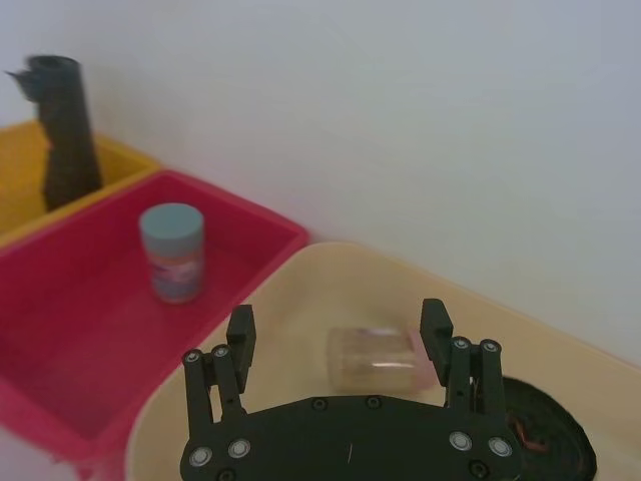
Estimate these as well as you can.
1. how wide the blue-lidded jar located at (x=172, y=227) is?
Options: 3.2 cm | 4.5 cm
4.5 cm
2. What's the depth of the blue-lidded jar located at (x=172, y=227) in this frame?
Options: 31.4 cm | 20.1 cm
31.4 cm
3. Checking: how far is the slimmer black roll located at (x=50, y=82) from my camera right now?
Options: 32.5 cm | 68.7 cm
32.5 cm
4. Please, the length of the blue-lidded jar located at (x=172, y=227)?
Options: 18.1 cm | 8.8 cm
8.8 cm
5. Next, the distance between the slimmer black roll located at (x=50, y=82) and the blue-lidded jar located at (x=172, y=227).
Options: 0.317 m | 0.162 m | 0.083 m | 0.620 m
0.162 m
